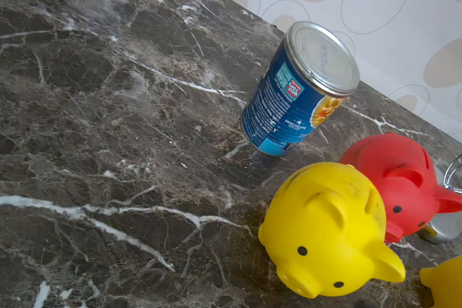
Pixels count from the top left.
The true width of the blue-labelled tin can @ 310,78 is 3.0 in.
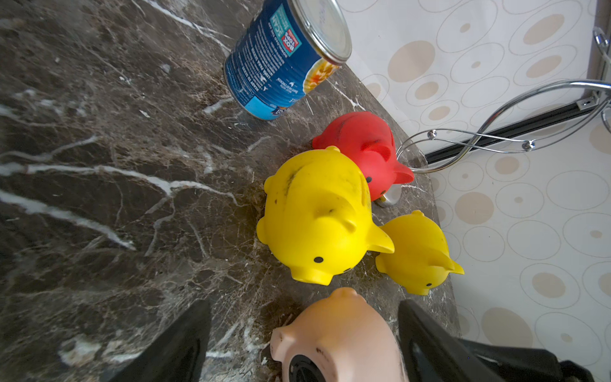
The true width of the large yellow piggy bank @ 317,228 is 3.9 in.
